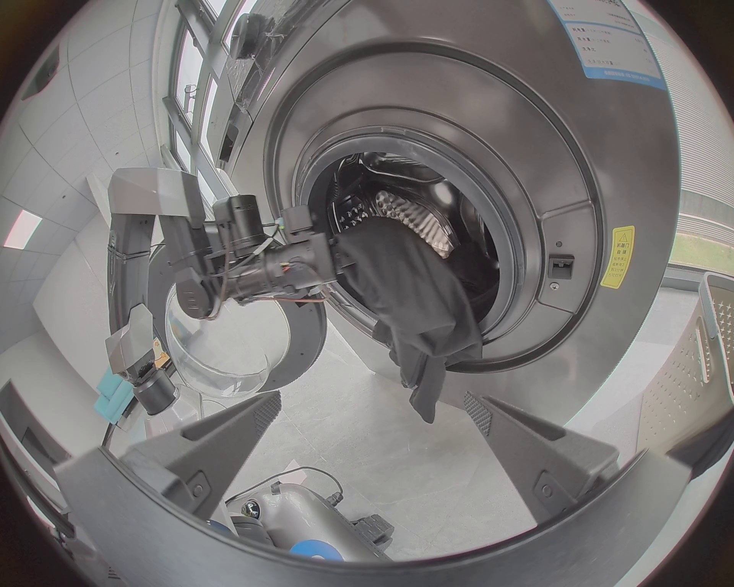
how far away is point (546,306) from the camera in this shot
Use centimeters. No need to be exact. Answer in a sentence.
The range from the camera to point (546,306) is 16cm.

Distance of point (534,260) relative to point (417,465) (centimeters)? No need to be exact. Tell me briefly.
Straight-line distance, point (417,465) to point (534,260): 54cm.

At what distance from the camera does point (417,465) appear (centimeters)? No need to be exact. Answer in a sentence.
The distance from the camera to point (417,465) is 40cm.

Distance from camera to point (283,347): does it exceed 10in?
yes

